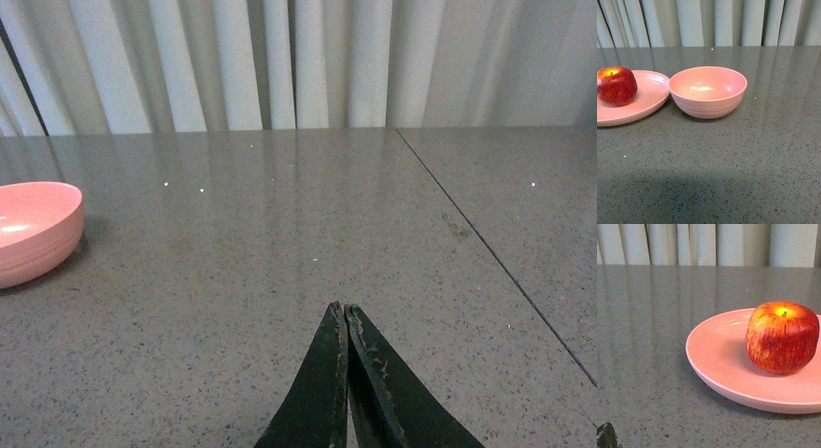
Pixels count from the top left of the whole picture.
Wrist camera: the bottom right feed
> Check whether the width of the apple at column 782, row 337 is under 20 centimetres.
Yes.
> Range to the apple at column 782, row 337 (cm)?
Looks like 29.9 centimetres.
